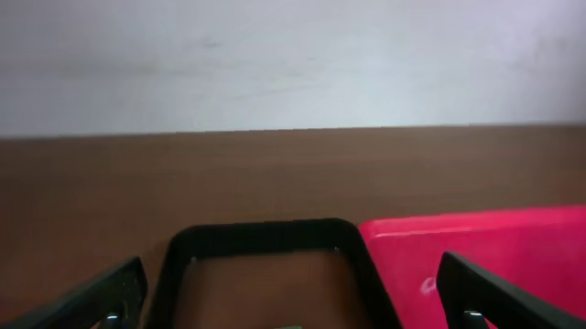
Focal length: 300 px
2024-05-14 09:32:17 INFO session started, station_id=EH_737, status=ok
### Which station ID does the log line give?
The log line gives the station ID as EH_737.

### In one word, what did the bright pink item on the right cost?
Unknown

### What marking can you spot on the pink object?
A small, pale, rounded mark

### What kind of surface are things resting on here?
A brown, wood-like surface

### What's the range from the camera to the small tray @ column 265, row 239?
Around 31.7 cm

